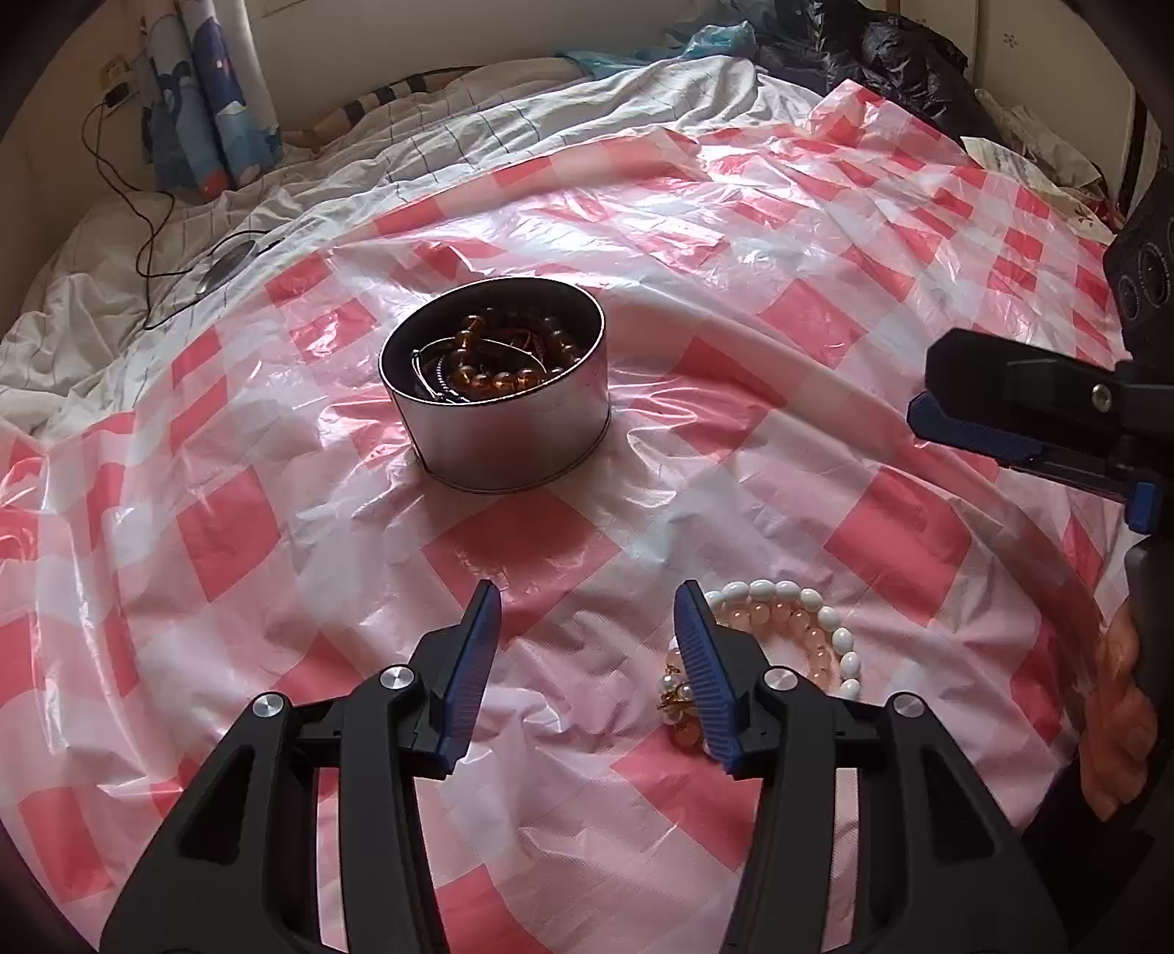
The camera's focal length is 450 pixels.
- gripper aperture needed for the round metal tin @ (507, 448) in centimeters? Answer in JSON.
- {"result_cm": 8.6}
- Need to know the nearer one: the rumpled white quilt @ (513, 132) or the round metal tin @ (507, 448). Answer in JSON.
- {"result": "round metal tin"}
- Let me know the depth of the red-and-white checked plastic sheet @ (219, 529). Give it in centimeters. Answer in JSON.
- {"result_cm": 17.4}
